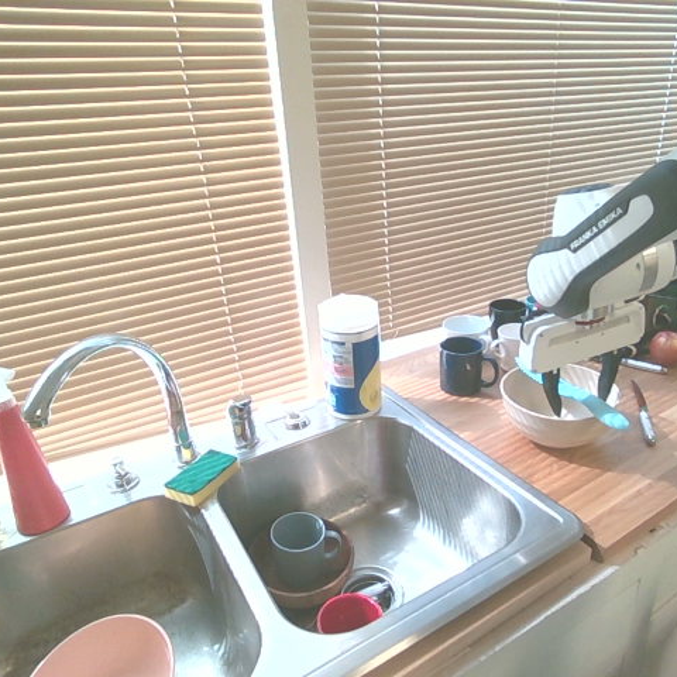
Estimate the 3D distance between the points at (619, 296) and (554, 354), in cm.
16.7
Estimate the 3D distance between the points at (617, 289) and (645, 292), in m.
0.052
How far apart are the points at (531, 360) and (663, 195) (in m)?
0.345
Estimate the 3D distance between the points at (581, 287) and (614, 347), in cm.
27.0
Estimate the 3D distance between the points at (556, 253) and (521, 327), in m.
0.179
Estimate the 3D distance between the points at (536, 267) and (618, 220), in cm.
12.9
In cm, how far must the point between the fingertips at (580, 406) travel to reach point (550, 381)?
9.5
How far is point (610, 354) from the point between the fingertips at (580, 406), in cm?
9.8
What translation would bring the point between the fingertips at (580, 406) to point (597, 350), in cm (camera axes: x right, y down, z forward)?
0.3, -9.1, -5.9
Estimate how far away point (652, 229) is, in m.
0.514
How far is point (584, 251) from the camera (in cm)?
59.4
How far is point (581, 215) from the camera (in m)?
0.717
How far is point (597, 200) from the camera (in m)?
0.703
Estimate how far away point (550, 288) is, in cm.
64.8
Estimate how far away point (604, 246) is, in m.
0.569
